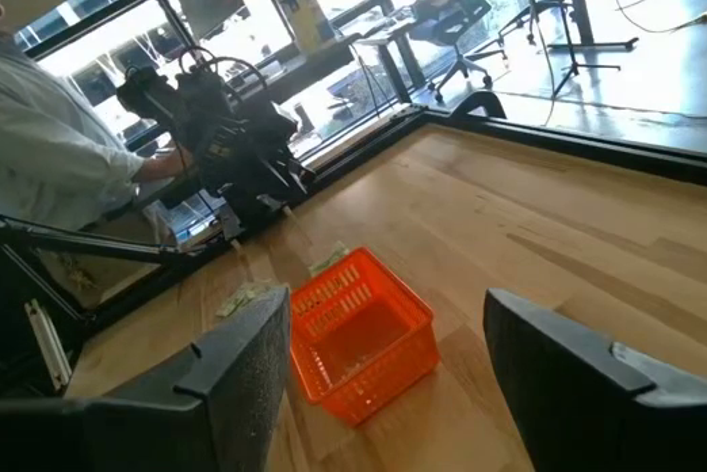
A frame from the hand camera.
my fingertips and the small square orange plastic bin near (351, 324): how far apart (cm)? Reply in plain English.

That's about 35.1 cm.

